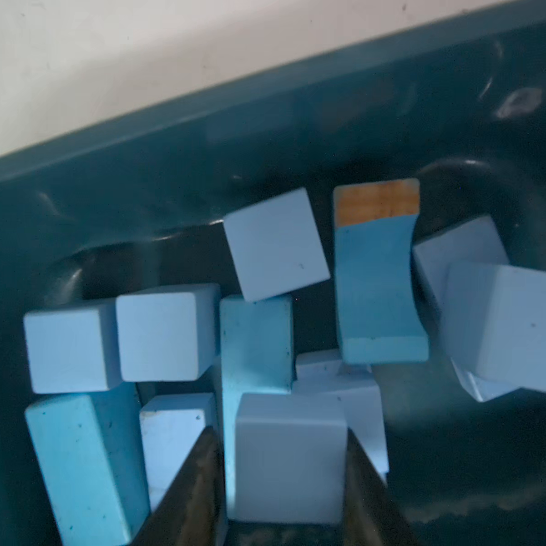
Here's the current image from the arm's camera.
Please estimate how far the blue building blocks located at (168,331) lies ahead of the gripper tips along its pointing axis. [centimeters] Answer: About 2.6 cm
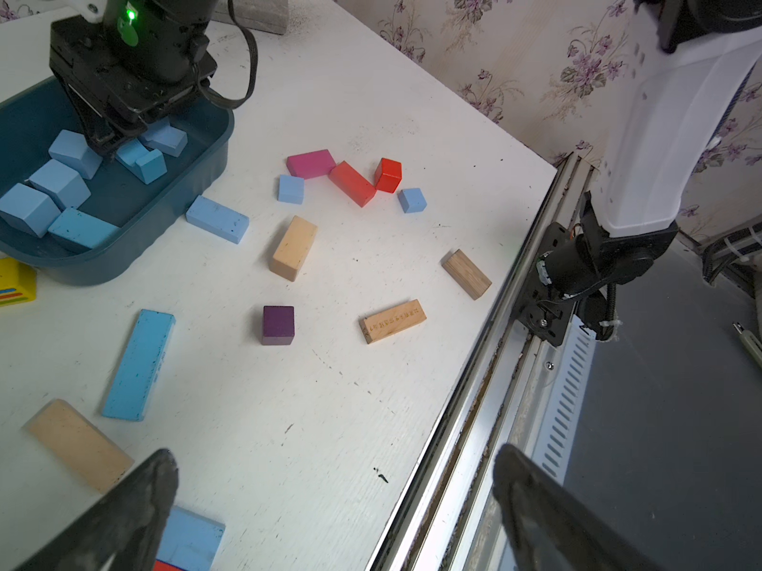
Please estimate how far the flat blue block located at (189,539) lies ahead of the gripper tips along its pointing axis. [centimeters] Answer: About 6.8 cm
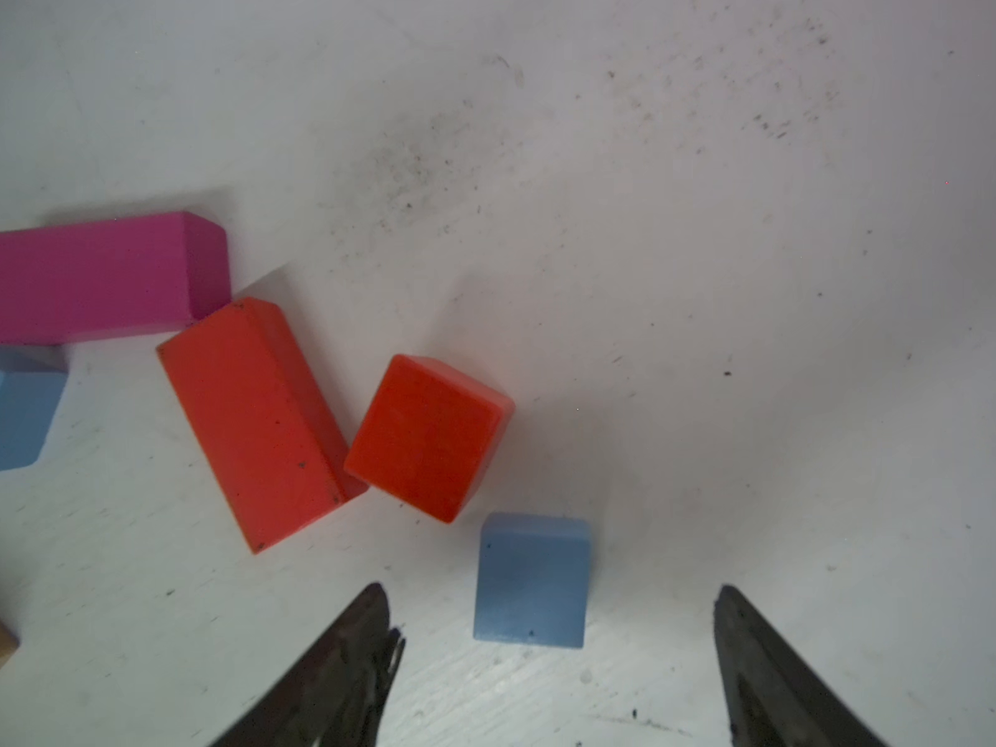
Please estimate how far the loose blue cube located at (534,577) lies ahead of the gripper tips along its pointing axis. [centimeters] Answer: About 1.6 cm
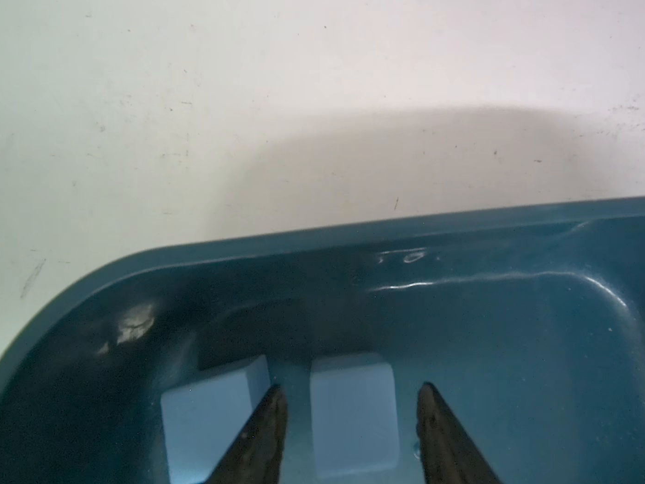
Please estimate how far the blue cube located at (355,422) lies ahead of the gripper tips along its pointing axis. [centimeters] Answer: About 0.5 cm
